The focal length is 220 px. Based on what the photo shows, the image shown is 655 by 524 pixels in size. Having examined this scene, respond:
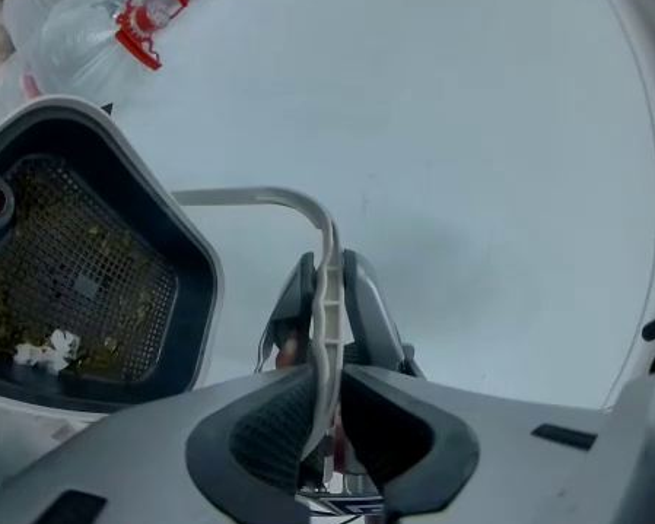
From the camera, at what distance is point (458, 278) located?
416mm

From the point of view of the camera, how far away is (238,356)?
48.4 centimetres

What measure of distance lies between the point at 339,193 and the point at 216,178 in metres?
0.271

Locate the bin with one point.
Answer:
(56, 278)

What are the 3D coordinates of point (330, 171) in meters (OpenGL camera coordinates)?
(0.006, 0.177, -0.413)

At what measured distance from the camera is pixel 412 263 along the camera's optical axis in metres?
0.423

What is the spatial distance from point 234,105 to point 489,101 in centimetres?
56.2

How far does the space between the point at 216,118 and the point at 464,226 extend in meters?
0.582

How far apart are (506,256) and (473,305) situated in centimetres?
12.9

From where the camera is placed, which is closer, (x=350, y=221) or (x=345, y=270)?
(x=345, y=270)

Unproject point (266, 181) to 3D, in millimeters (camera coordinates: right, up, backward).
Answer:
(-125, 165, -427)

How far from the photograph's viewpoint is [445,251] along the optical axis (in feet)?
1.355

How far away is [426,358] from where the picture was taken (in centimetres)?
44.5

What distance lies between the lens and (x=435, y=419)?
0.192 feet

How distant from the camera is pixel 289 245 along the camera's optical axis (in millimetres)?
442

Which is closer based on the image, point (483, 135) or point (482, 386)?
point (483, 135)

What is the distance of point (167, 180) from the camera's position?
446mm
